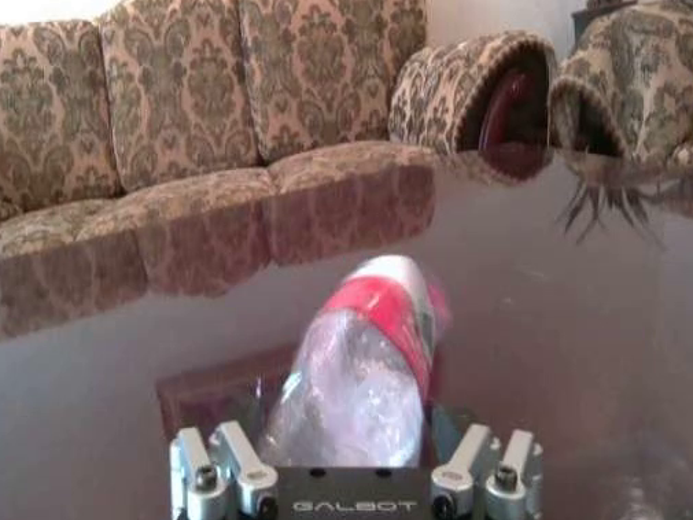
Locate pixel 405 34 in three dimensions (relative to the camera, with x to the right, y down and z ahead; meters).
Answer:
(0.231, -0.673, 1.811)

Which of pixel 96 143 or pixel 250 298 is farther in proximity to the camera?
pixel 96 143

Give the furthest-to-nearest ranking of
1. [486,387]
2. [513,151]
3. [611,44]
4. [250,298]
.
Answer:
[611,44], [513,151], [250,298], [486,387]

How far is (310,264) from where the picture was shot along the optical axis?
525 mm

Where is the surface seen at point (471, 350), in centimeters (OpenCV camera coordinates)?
(8.9, 4.9, 32.6)

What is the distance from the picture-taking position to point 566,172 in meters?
0.720

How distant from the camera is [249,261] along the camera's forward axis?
56.0cm

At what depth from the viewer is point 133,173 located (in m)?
1.599

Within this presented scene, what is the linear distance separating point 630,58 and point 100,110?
166.1cm

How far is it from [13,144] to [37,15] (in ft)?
1.679

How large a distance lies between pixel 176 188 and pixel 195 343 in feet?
3.361

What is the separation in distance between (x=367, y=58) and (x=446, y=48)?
1.133 feet

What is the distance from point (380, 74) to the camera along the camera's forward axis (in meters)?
1.783

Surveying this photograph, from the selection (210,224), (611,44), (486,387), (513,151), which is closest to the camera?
(486,387)

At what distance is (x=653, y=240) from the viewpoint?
17.79 inches

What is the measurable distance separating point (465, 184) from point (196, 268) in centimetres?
43.5

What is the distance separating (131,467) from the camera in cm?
25.7

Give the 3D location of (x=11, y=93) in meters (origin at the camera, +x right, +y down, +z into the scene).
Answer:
(-1.193, -0.444, 1.507)

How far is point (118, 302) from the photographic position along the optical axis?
491 millimetres

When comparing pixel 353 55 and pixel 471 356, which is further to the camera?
pixel 353 55

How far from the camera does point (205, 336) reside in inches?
15.56

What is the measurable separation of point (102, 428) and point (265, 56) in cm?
156.1

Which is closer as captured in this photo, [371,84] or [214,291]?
[214,291]
